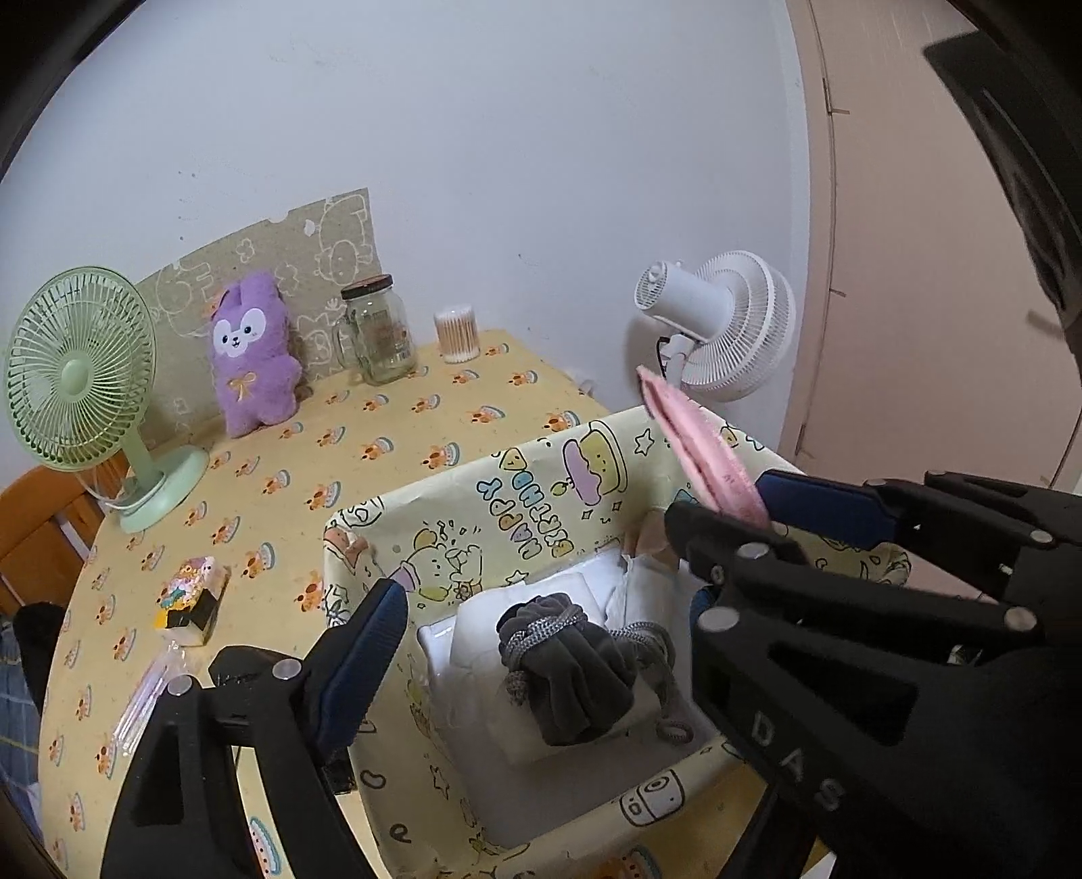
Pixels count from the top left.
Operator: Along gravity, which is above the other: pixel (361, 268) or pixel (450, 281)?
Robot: Pixel (361, 268).
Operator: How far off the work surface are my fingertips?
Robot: About 9.0 centimeters.
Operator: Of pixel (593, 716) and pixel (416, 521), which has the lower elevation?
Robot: Pixel (593, 716).
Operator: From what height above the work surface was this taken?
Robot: About 19.5 centimeters.
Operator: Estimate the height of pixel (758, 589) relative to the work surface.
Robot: About 13.2 centimeters.
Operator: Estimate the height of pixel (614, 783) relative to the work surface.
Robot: About 0.0 centimeters.
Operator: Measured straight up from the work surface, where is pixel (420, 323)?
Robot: About 4.1 centimeters.
